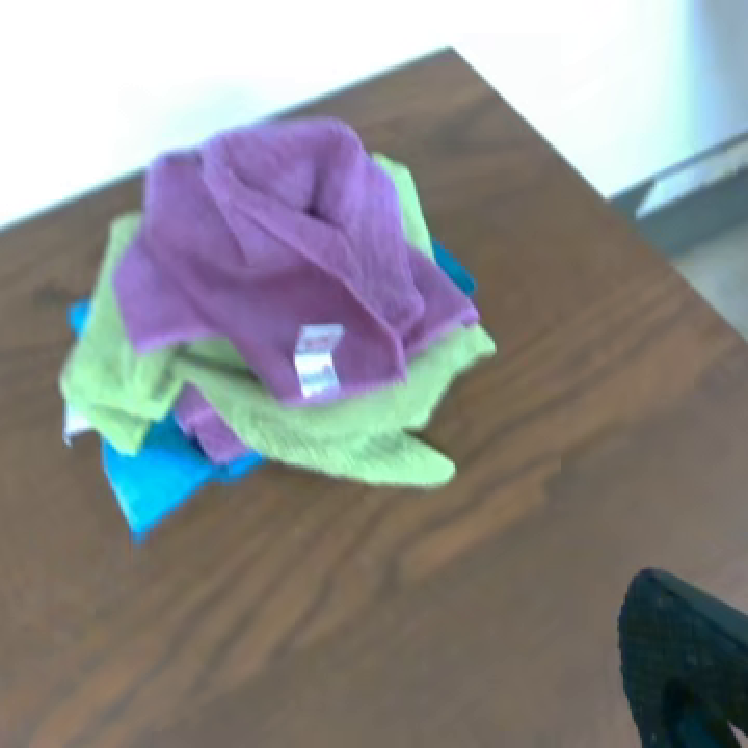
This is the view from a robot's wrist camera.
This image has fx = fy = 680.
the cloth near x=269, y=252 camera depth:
12 inches.
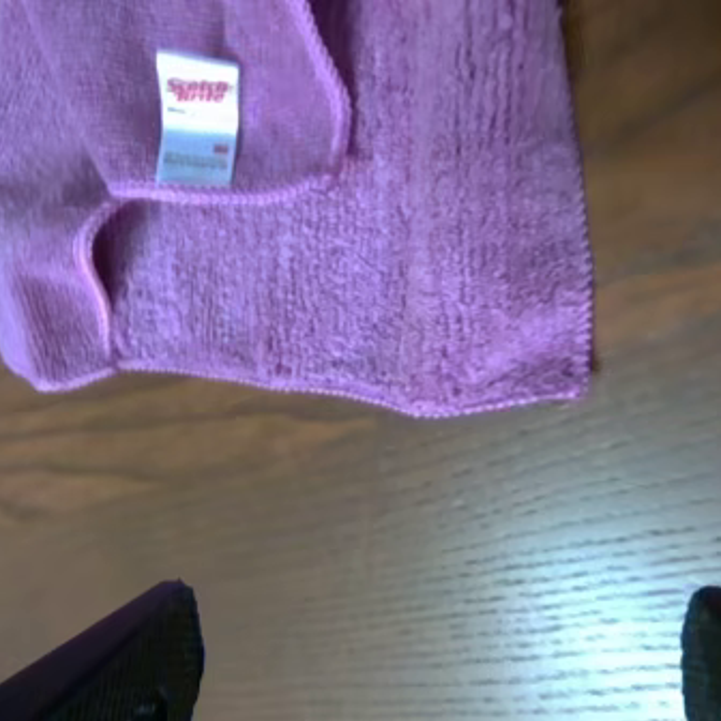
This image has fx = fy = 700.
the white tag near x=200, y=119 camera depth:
7 inches.
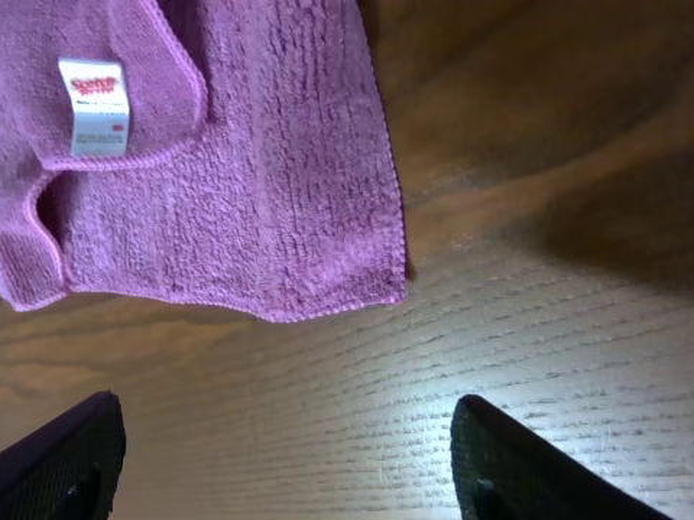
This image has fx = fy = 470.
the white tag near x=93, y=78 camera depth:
6 inches.
